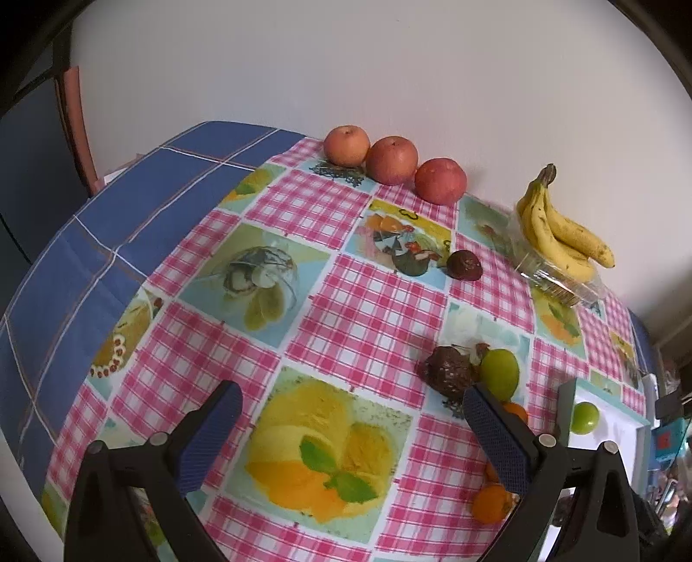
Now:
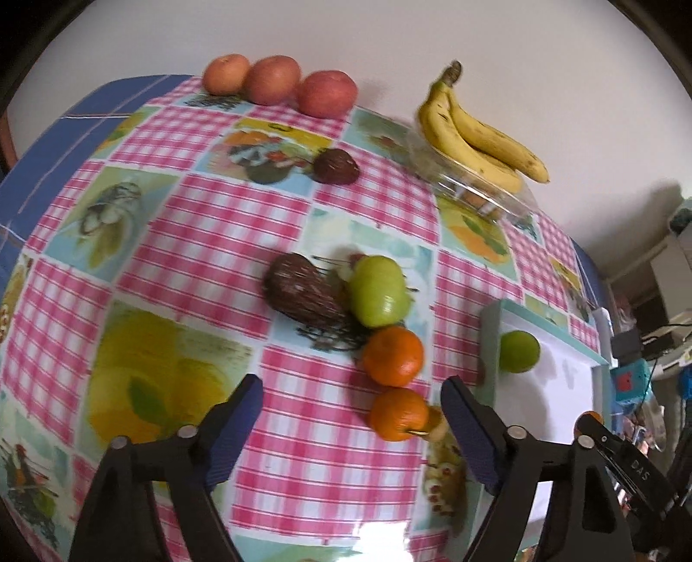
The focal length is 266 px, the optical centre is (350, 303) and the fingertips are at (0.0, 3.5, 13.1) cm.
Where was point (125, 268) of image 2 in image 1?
[292, 337]
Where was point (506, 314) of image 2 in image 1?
[578, 389]
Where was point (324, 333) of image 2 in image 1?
[460, 405]
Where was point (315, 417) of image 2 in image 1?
[452, 467]
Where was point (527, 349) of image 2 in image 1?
[589, 415]
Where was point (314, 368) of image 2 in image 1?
[454, 431]
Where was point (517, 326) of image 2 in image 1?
[584, 398]
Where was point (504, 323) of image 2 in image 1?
[574, 395]
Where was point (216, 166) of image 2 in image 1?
[365, 250]
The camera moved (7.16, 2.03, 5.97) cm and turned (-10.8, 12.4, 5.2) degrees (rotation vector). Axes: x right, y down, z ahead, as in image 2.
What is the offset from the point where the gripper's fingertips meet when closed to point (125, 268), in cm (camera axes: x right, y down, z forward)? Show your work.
In image 1: (292, 337)
Lens distortion: too large to triangulate
Estimated depth ≈ 14.1 cm
Right of the camera ≈ -16.4 cm
Down from the camera ≈ -2.6 cm
From the fingertips = (right, down, depth) - fingertips = (-16.4, -2.6, 14.1) - (0.0, 3.5, 13.1) = (-16.4, -6.1, 1.0) cm
Between the fingers? no
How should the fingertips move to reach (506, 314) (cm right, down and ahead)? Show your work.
In image 1: (578, 389)
Lens distortion: too large to triangulate
Estimated depth ≈ 22.0 cm
Right of the camera ≈ 14.8 cm
Down from the camera ≈ 1.0 cm
From the fingertips = (right, down, depth) - fingertips = (14.8, 1.0, 22.0) - (0.0, 3.5, 13.1) = (14.8, -2.5, 8.9) cm
Between the fingers? no
